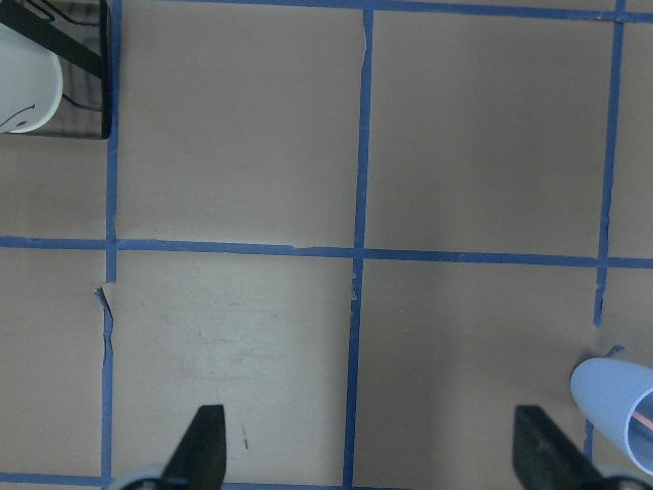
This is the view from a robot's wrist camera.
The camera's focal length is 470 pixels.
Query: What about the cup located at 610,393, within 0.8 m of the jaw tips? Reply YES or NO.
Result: YES.
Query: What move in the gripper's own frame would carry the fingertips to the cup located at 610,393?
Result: Right by 0.221 m / down by 0.091 m / forward by 0.227 m.
